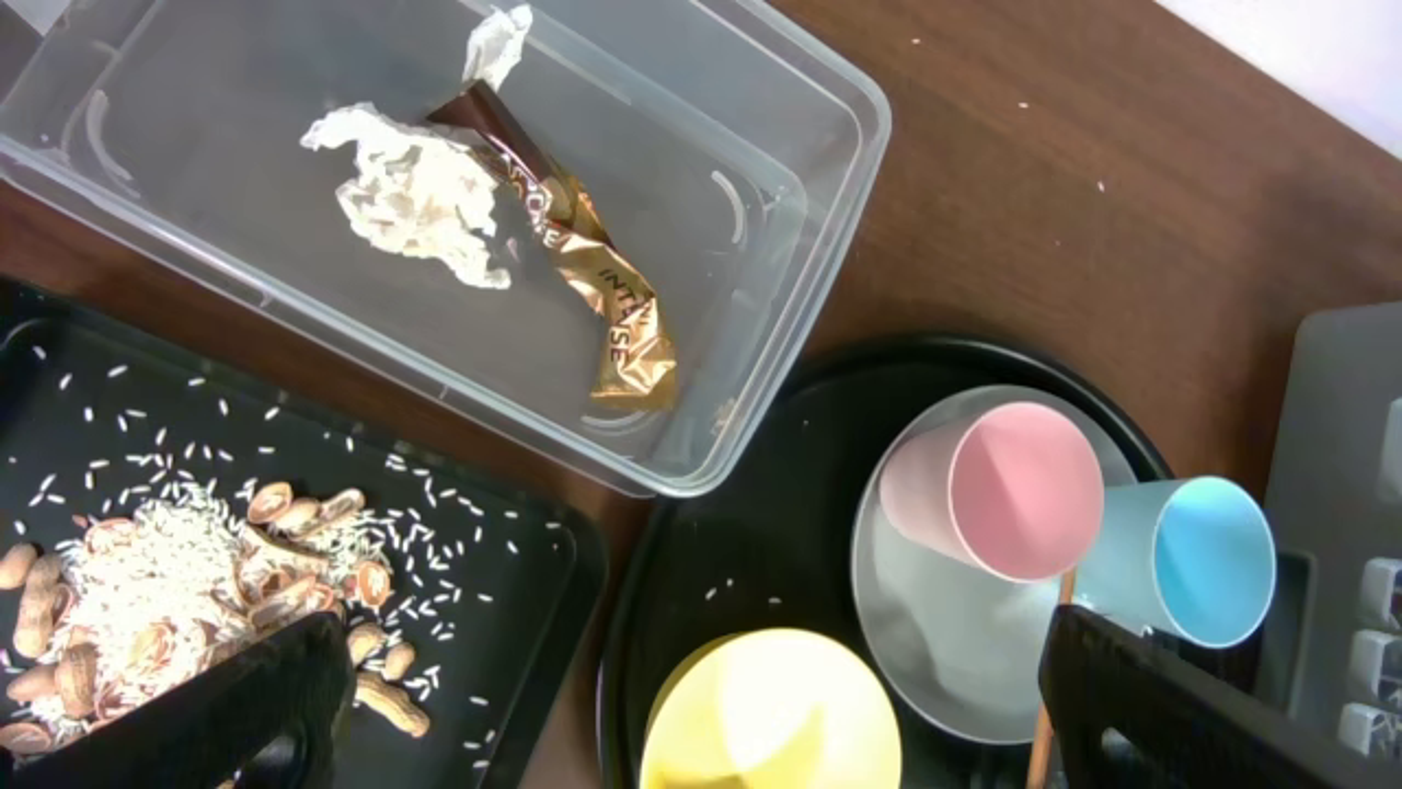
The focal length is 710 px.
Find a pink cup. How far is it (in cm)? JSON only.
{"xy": [991, 481], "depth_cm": 32.2}
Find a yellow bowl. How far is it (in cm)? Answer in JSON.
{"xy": [772, 711], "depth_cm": 35.0}
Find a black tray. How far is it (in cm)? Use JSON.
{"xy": [504, 658], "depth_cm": 32.5}
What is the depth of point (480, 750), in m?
0.32
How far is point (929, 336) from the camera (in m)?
0.38
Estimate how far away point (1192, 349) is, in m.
0.46
